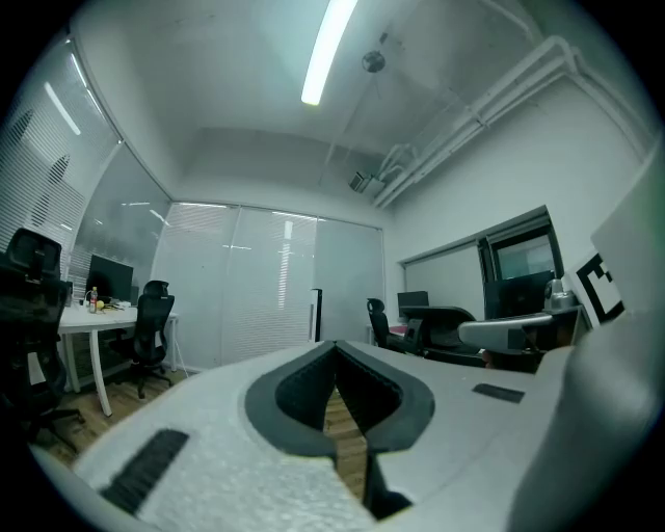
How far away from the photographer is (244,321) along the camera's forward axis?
1791mm

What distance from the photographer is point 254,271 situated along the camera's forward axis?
1959 mm

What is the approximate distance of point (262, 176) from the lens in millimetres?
2241

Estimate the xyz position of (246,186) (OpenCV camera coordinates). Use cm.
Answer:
(-133.2, -122.8, 213.3)

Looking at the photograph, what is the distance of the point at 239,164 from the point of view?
2140 mm

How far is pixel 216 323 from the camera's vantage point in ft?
5.489

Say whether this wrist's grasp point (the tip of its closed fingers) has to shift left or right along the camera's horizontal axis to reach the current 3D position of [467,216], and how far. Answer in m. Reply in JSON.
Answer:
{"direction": "right", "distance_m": 1.580}

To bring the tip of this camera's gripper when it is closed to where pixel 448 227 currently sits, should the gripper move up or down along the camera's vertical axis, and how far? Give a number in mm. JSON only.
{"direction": "up", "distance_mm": 542}

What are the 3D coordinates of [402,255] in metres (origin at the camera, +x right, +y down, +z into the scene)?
(1.218, -0.167, 2.565)

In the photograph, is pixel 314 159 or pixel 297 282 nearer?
pixel 297 282

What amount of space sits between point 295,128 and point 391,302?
333.7 cm

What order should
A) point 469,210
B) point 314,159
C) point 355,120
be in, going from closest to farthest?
point 469,210
point 355,120
point 314,159

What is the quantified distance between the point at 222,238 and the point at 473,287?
3.253 meters

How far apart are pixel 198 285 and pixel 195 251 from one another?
0.465m

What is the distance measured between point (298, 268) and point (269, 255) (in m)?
0.444

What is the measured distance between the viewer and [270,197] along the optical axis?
222.7cm

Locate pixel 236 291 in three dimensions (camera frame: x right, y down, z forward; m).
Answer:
(-1.237, 0.347, 1.837)

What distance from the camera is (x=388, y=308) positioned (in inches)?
96.66

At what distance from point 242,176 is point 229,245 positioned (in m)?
1.191

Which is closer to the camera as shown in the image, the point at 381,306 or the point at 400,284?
the point at 381,306

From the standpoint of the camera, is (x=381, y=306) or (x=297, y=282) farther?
(x=297, y=282)

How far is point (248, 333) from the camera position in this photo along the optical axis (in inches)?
69.96

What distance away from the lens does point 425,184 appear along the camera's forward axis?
6.908 ft

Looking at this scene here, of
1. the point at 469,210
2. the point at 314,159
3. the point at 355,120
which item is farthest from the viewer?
the point at 314,159

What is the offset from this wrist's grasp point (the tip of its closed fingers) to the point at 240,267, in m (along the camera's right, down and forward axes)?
(-1.222, -0.016, 1.804)

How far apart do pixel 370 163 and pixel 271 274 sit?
2.775 meters

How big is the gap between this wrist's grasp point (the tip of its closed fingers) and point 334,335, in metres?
2.224
